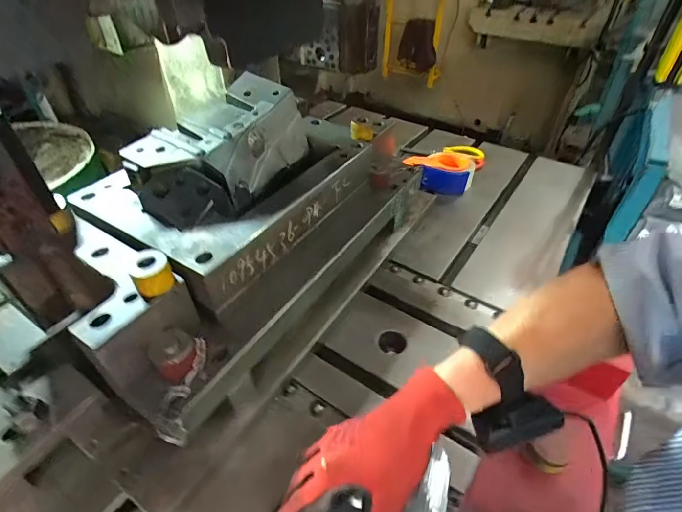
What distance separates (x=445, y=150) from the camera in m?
1.022

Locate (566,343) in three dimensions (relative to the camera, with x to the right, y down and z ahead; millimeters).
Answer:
(181, 70, 313)

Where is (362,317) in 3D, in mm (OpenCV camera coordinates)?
(36, 104, 663)

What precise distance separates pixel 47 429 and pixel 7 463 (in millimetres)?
44

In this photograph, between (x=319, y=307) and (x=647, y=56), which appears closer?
(x=319, y=307)

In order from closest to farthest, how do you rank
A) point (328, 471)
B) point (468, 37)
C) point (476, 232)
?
point (328, 471)
point (476, 232)
point (468, 37)

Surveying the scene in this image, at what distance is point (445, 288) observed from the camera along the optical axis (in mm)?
702

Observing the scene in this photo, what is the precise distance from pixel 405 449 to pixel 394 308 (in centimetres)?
37.5

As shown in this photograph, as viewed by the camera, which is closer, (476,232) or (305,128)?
(305,128)

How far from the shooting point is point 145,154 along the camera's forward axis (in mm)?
521

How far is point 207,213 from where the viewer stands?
50.2 centimetres

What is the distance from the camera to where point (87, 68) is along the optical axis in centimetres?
153.3

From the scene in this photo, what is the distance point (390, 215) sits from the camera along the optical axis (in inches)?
29.46

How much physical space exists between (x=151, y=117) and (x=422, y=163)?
3.917ft

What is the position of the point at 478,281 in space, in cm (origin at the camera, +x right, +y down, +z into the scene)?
(28.3, 5.3, 80.3)

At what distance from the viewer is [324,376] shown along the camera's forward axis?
56.9 cm

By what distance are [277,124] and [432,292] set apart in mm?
385

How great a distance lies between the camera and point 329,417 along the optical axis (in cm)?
53.0

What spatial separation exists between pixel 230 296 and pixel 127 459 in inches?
8.83

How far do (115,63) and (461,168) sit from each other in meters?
1.322

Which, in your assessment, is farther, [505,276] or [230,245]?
[505,276]

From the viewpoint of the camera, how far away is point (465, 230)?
86.1 centimetres

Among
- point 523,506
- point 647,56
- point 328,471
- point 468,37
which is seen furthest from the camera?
point 468,37
